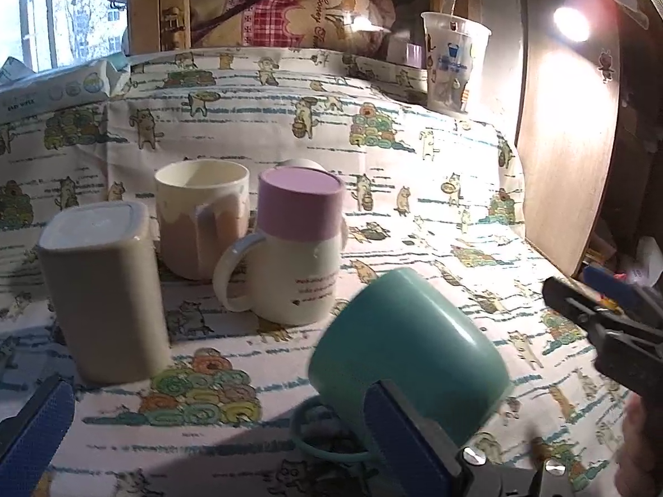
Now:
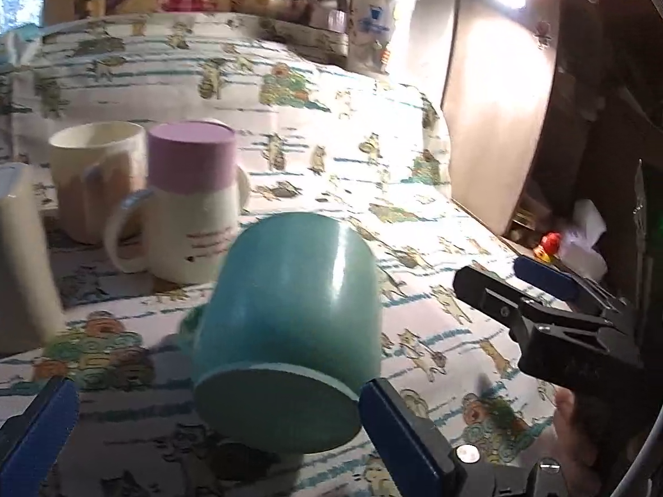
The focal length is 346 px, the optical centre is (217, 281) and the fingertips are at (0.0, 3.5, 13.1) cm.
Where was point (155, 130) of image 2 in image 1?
[265, 175]
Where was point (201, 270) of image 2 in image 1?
[305, 313]
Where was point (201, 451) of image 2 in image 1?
[303, 485]
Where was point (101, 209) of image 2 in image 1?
[212, 251]
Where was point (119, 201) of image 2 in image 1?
[231, 244]
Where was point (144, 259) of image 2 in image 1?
[249, 299]
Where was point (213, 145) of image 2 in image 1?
[325, 196]
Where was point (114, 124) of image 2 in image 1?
[216, 163]
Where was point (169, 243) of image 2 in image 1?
[276, 286]
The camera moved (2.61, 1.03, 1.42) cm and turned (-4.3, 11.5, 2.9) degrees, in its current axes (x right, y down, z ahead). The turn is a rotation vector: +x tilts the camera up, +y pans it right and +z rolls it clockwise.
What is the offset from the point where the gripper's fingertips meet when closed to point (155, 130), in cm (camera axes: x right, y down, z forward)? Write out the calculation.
Match in image 1: (265, 175)
Lens distortion: too large to triangulate
Depth by eye ≈ 21.6 cm
Right of the camera ≈ -4.2 cm
Down from the camera ≈ -10.3 cm
From the fingertips = (right, down, depth) − fingertips = (-4.2, -10.3, 21.6) − (0.0, 3.5, 13.1) = (-4.2, -13.8, 8.5) cm
Would the fingertips close on that exact spot? no
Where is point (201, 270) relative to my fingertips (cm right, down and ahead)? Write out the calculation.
Match in image 1: (305, 313)
Lens distortion: too large to triangulate
Depth by eye ≈ 25.2 cm
Right of the camera = (x − centre x) × depth ÷ focal length = (201 − 217) × 25.2 ÷ 346 = -1.2 cm
Down from the camera = (y − centre y) × depth ÷ focal length = (270 − 281) × 25.2 ÷ 346 = -0.8 cm
From the fingertips = (right, down, depth) − fingertips = (-1.2, -0.8, 25.2) − (0.0, 3.5, 13.1) = (-1.2, -4.3, 12.1) cm
Would the fingertips close on that exact spot? no
